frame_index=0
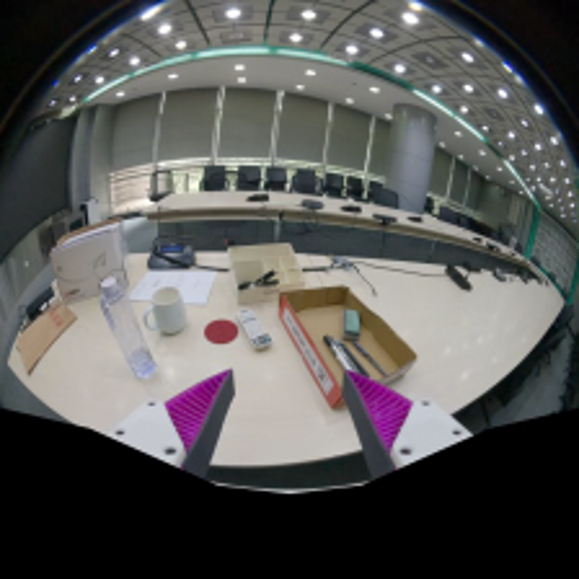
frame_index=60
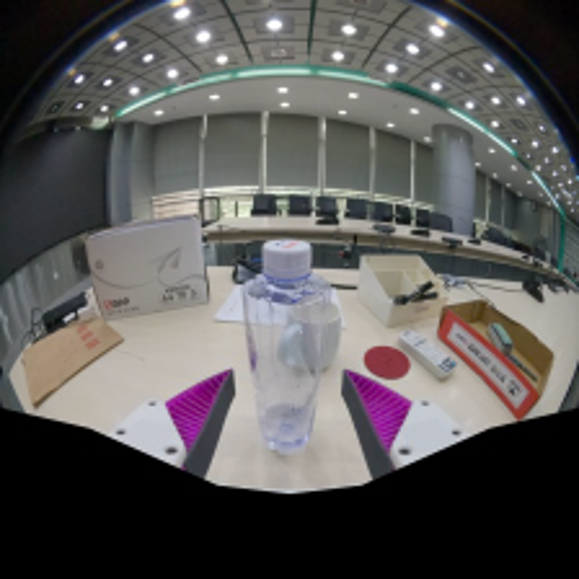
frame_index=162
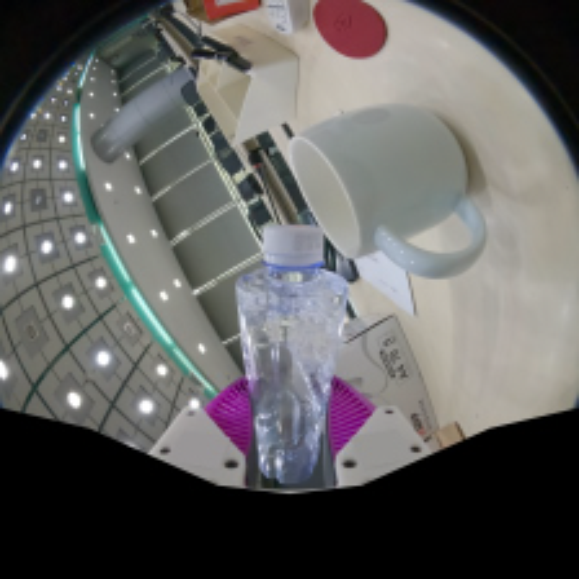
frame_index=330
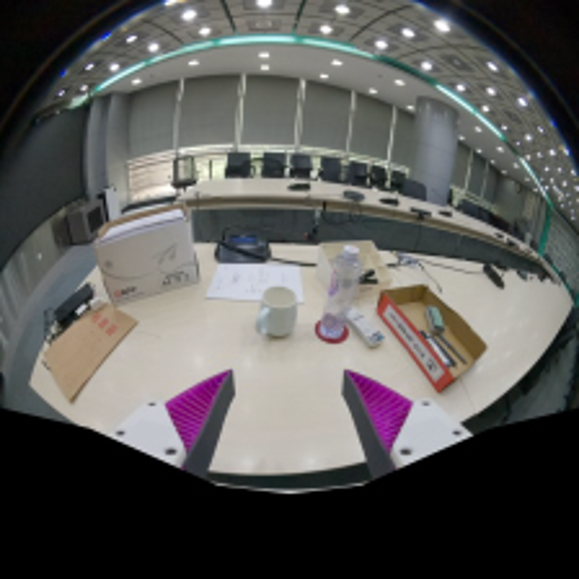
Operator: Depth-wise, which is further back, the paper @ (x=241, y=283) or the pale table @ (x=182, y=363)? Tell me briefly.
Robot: That would be the paper.
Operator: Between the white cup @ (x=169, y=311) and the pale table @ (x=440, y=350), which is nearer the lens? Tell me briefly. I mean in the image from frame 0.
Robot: The white cup is nearer.
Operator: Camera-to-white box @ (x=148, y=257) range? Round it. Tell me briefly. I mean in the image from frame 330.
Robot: Roughly 22 in.
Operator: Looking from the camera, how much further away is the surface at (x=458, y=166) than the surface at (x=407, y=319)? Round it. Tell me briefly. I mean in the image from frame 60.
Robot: By about 98 in.
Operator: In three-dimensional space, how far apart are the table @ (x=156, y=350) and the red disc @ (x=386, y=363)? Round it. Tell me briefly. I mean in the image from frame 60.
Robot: About 17 in apart.
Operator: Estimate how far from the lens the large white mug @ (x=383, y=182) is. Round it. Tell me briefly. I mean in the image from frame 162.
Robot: About 3 in.
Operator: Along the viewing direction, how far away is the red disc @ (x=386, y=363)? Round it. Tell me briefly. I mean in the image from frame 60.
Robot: The camera is 14 in from the red disc @ (x=386, y=363).
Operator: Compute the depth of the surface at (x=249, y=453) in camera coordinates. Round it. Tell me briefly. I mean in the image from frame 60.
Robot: The depth is 8 in.
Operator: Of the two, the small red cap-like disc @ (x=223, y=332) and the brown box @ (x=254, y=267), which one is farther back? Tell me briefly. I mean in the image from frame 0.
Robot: My answer is the brown box.
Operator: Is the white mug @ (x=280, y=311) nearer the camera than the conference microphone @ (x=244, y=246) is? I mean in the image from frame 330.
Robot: yes
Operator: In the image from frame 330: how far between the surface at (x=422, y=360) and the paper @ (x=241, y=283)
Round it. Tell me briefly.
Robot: Around 23 in.
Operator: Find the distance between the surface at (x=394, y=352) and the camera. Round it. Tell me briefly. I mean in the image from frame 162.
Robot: Roughly 15 in from the viewpoint.
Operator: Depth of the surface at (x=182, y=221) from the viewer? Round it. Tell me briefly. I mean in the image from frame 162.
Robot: Somewhere near 194 in.
